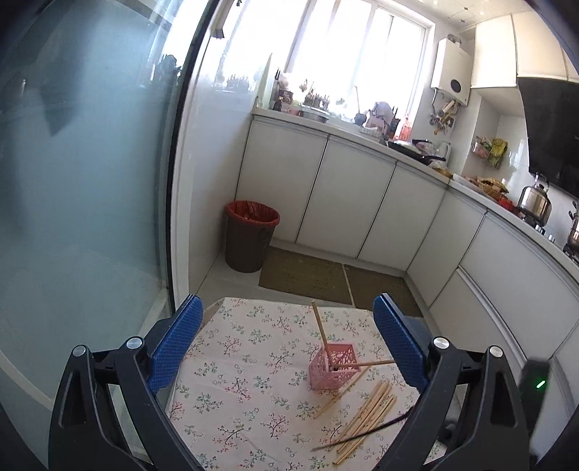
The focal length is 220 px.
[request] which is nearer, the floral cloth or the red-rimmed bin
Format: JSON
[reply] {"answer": "floral cloth"}
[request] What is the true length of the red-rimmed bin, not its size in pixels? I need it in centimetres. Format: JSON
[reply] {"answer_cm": 37.0}
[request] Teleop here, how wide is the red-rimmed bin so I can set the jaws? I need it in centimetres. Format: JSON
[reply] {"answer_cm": 21.9}
